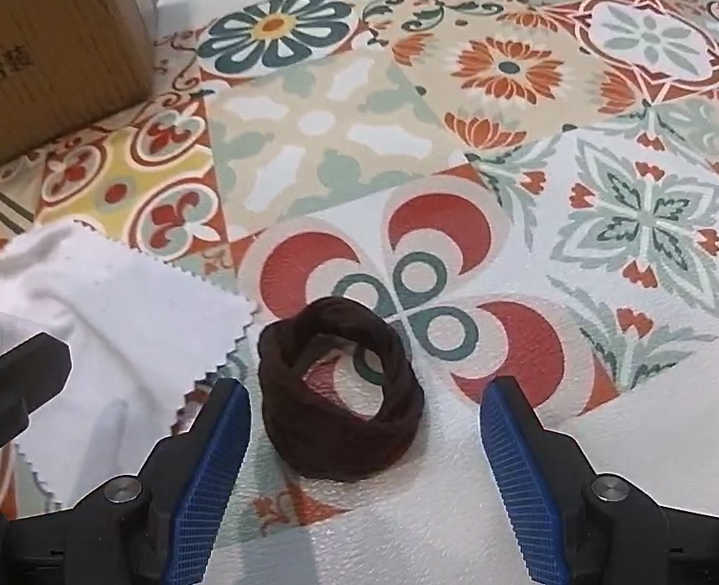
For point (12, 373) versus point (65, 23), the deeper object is point (65, 23).
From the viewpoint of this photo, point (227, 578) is 0.117 m away.
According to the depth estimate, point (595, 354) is 0.136 m from the camera.
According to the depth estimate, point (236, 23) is 0.273 m from the camera.
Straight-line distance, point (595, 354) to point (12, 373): 0.156 m.
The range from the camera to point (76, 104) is 0.223 m.
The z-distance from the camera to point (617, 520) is 0.070 m.
